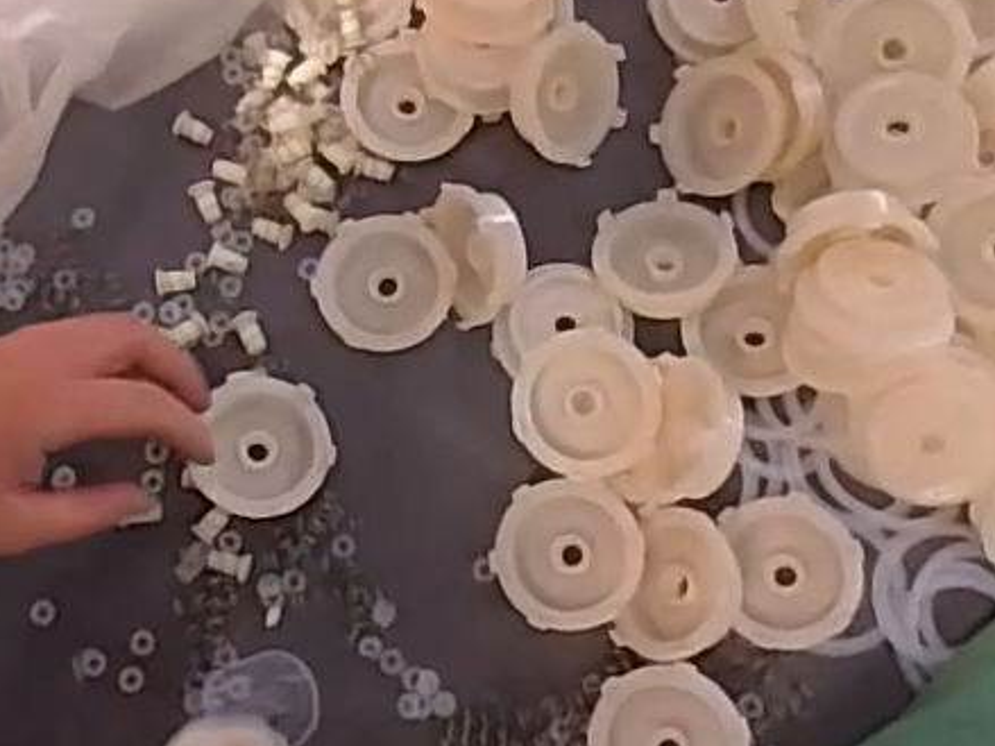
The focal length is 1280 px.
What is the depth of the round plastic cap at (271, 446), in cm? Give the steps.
Endpoints: (262, 371), (262, 521)
Actual size ≈ 5.8 cm
Size in the image = 521 − 371 = 150 px
Depth = focal length × actual size / size in the image = 1280 × 5.8 / 150 = 49.5 cm
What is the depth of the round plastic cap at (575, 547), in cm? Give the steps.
Endpoints: (489, 553), (644, 553)
Actual size ≈ 5.8 cm
Size in the image = 644 − 489 = 155 px
Depth = focal length × actual size / size in the image = 1280 × 5.8 / 155 = 47.9 cm
